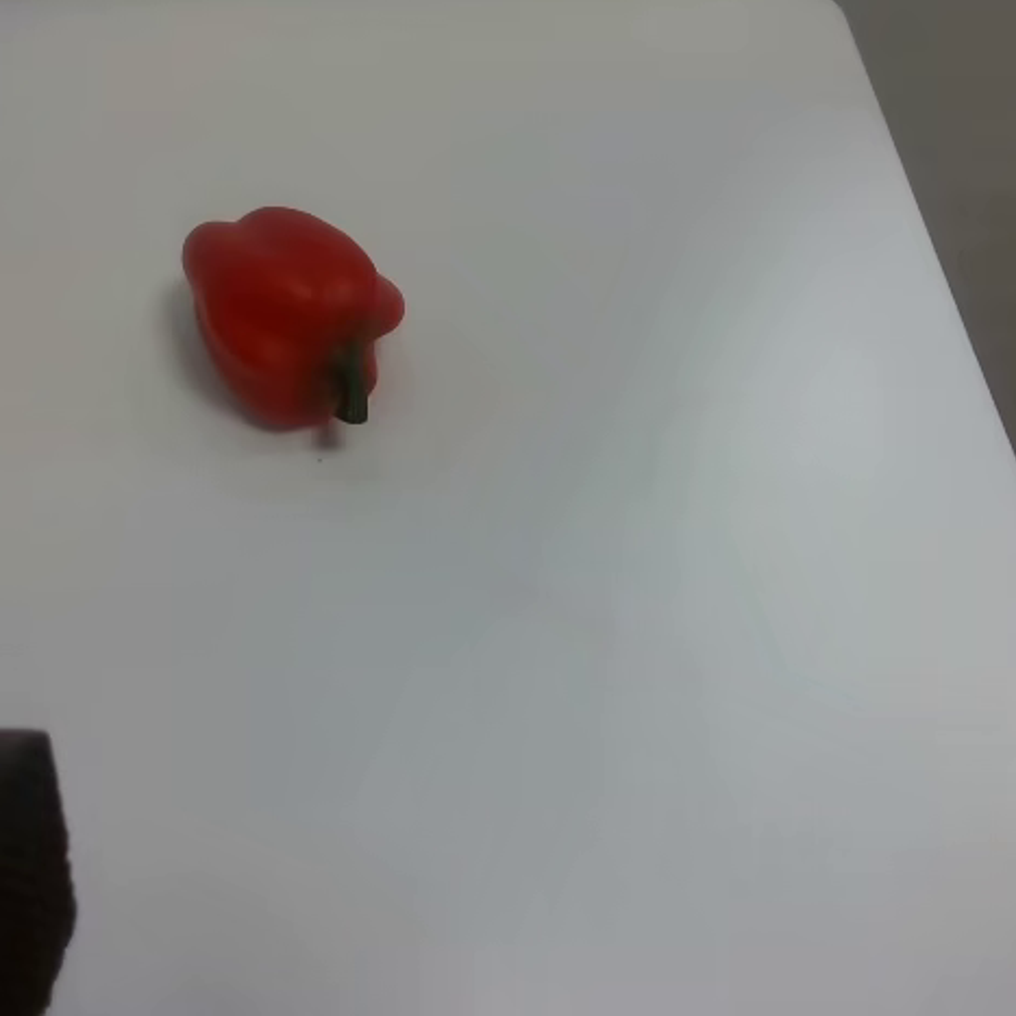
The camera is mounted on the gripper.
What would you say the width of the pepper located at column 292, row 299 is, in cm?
6.3 cm
